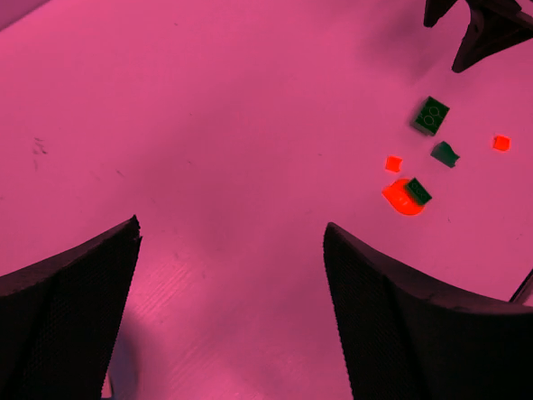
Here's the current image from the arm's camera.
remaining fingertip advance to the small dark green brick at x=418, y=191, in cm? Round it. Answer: 18
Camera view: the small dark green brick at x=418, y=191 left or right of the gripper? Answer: right
